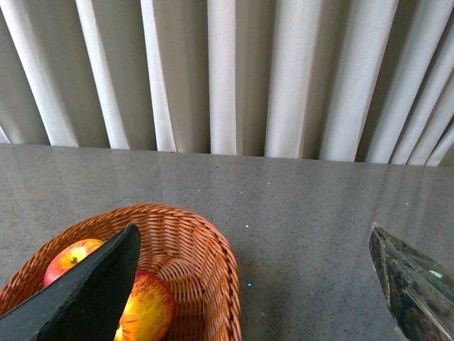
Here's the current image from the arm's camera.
### Side offset from my fingertips to the red apple at pixel x=81, y=249 (cm)?
17.3 centimeters left

### Guess how far the basket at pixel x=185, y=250 is from the lens. [cm]
38.6 centimeters

### What side-to-side motion aligns the claw with the basket (cm)?
6.5 centimeters left

### From the gripper's perspective, how far above or below its aim is the red apple at pixel x=81, y=249 (cm)?
16.2 centimeters down

